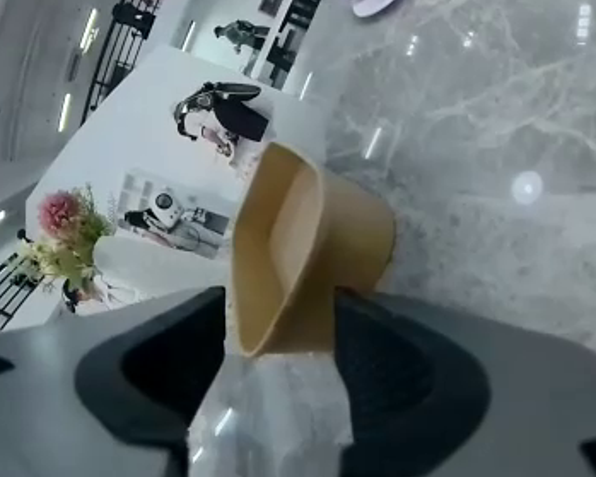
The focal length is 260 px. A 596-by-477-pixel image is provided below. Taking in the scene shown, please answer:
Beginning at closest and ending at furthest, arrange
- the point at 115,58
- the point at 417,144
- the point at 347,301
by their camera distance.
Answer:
the point at 347,301
the point at 417,144
the point at 115,58

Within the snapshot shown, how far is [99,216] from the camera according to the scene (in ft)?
1.047

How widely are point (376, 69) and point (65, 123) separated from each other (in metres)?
6.614

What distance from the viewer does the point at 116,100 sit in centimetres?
252.7

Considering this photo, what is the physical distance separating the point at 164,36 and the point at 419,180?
468.6cm

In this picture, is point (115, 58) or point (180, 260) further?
point (115, 58)

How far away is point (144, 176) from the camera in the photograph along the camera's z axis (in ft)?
10.008

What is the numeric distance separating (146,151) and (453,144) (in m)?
3.657

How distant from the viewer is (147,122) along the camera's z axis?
2.760m

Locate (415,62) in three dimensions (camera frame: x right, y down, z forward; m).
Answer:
(0.070, -0.096, 0.118)

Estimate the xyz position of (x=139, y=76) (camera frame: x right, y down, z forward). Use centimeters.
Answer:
(-203.8, -196.5, 246.6)

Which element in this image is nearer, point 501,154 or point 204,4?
point 501,154

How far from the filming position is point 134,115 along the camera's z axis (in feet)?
8.771

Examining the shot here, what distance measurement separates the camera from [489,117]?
0.079 meters

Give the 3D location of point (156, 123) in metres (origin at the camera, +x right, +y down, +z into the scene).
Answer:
(-1.845, -1.406, 2.800)

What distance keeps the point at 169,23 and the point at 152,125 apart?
192.3 centimetres

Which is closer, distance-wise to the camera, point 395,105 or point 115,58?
point 395,105

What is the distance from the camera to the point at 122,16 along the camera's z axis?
8.909 ft

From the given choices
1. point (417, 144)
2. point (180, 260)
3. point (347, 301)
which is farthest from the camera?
point (180, 260)

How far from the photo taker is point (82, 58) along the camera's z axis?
10.820ft

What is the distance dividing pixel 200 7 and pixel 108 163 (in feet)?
10.129

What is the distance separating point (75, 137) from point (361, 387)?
13.527ft

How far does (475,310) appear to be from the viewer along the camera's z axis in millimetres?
78
